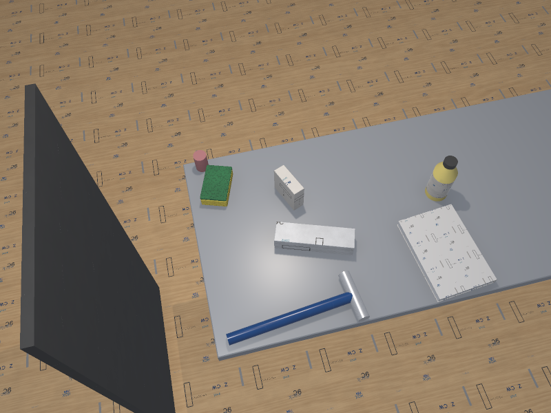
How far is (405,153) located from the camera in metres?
1.300

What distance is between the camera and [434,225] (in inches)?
46.05

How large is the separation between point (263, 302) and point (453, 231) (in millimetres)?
469

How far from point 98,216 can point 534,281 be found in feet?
3.423

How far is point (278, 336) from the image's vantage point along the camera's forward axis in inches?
41.91

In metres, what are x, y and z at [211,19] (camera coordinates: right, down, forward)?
(-0.348, -1.012, 2.706)

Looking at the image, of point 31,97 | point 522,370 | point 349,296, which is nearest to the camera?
point 31,97

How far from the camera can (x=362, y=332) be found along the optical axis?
6.012ft

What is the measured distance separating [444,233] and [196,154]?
62.6cm

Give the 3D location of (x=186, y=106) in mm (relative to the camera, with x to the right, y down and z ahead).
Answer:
(-428, -481, 2398)

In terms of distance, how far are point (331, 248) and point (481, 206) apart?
39.2 cm

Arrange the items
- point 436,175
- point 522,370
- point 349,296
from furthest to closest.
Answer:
1. point 522,370
2. point 436,175
3. point 349,296

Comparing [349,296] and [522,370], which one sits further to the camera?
[522,370]

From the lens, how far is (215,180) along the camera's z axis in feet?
4.035

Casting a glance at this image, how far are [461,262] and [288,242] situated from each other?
39.0 cm

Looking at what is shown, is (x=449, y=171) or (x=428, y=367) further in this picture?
(x=428, y=367)

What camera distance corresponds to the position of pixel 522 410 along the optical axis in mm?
1687

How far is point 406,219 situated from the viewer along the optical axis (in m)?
1.179

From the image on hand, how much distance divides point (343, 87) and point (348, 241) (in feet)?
4.829

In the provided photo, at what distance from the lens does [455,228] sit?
1.164 meters

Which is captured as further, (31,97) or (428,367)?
(428,367)

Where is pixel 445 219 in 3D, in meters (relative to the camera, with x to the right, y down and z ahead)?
(0.401, 0.030, 1.177)

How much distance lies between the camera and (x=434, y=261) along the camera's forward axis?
1.124 metres
